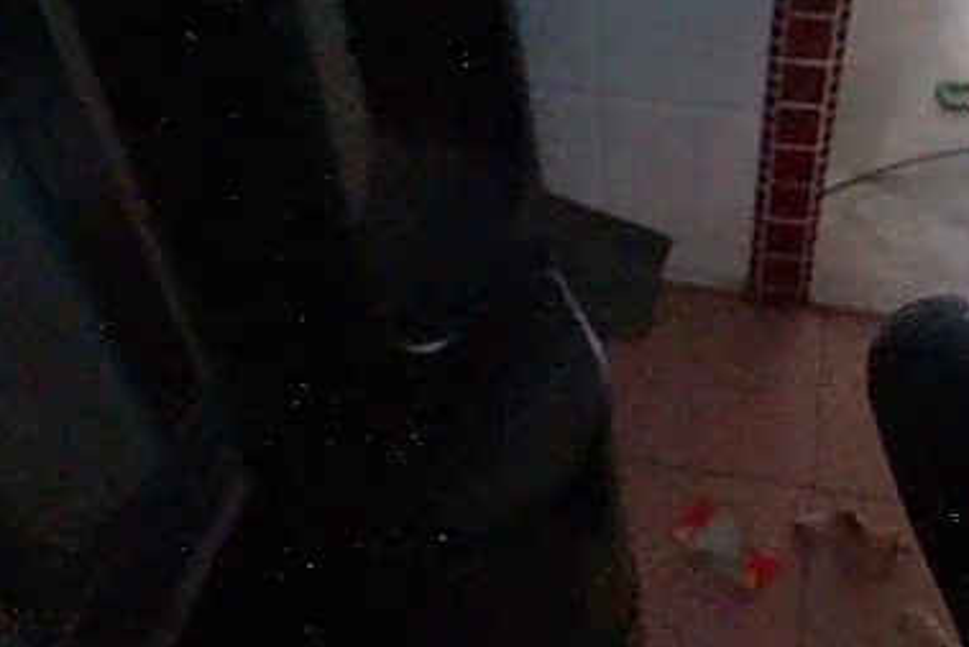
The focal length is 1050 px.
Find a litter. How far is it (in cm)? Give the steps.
Position in the image: (709, 528)
Edge pixels: (687, 509), (764, 587)
Size in the image = √((764 - 687)² + (587 - 509)²) = 110 px
Physical size ≈ 10.6 cm
Distance from the camera = focal length · physical size / size in the image = 1050 · 10.6 / 110 = 101.2 cm
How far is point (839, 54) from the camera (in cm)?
103.6
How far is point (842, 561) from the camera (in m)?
0.965
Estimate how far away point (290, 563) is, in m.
0.071
